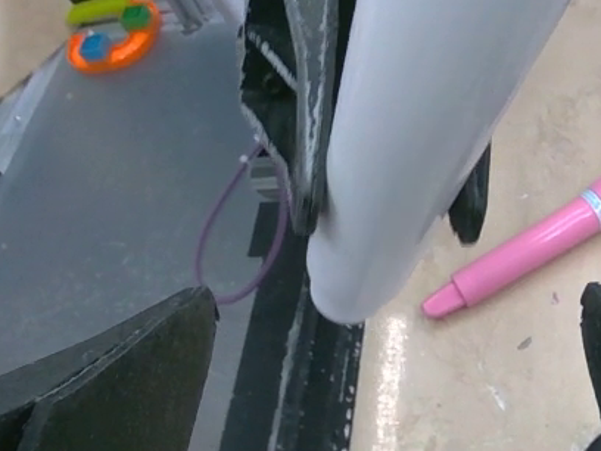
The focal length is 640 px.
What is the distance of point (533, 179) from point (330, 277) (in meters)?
0.468

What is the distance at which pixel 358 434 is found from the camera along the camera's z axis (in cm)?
52.1

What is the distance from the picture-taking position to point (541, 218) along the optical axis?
1.731ft

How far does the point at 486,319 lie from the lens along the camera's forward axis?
530 mm

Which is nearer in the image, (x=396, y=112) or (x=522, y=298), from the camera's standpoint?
(x=396, y=112)

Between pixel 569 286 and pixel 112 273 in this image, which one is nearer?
pixel 569 286

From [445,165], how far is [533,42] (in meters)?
0.033

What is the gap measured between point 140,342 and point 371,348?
18.13 inches

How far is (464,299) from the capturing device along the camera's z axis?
524mm

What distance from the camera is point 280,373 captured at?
57.0cm

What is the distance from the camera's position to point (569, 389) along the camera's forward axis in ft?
1.549

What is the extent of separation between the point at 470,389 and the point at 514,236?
5.33 inches

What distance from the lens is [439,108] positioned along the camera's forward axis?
0.112m

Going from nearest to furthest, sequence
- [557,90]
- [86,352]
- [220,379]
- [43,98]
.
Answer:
[86,352] < [220,379] < [557,90] < [43,98]

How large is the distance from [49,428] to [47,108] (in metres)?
0.910

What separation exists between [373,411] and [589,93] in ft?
1.251

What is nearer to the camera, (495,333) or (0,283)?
(495,333)

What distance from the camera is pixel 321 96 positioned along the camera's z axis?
6.04 inches

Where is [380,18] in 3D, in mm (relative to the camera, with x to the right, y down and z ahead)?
(14, -35, 107)

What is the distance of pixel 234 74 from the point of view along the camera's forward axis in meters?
0.821

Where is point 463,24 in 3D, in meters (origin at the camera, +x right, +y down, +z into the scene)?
(0.026, -0.031, 0.097)

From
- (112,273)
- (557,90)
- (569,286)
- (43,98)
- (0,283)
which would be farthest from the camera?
(43,98)

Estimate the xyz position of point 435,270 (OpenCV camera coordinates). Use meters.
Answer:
(0.124, 0.041, 0.574)
